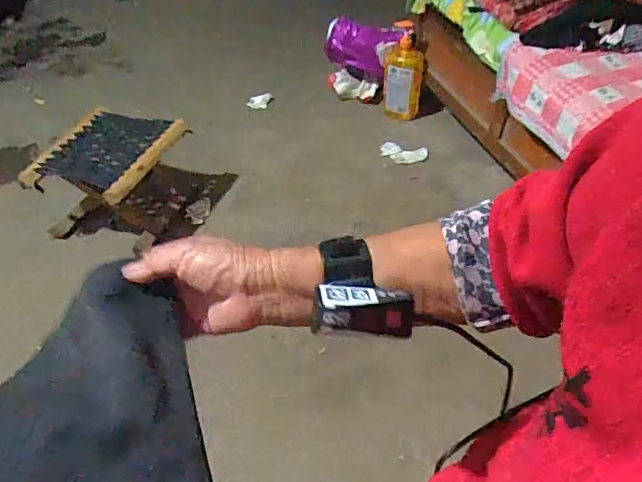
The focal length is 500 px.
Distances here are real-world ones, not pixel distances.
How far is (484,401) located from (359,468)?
0.797ft

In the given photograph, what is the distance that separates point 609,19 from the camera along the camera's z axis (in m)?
1.06

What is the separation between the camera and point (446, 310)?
1.240 ft

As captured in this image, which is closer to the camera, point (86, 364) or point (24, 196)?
point (86, 364)

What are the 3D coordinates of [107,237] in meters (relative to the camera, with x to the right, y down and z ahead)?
(-0.518, -0.009, 1.225)

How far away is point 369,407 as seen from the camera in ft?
2.84

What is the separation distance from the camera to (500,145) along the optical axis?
1.22 meters

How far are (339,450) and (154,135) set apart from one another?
2.564 feet

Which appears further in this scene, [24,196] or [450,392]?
[24,196]

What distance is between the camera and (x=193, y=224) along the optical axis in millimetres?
1234

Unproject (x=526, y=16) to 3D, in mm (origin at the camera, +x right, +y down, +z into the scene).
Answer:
(472, -518, 1116)

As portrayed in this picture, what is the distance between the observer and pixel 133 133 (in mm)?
1157

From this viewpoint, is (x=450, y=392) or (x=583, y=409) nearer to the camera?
(x=583, y=409)

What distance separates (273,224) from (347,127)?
0.39m

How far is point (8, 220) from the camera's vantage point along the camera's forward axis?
3.870 ft

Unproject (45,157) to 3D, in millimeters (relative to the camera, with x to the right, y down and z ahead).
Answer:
(-604, -185, 1104)

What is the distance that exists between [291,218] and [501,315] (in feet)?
3.42

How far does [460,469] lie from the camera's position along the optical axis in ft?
1.39

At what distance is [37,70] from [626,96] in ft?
6.40

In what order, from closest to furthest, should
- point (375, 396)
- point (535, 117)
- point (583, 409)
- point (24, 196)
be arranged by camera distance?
point (583, 409)
point (375, 396)
point (535, 117)
point (24, 196)

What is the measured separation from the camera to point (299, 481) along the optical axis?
79.4 centimetres

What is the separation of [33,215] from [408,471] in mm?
979

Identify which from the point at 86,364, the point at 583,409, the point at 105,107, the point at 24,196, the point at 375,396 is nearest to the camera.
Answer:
the point at 583,409
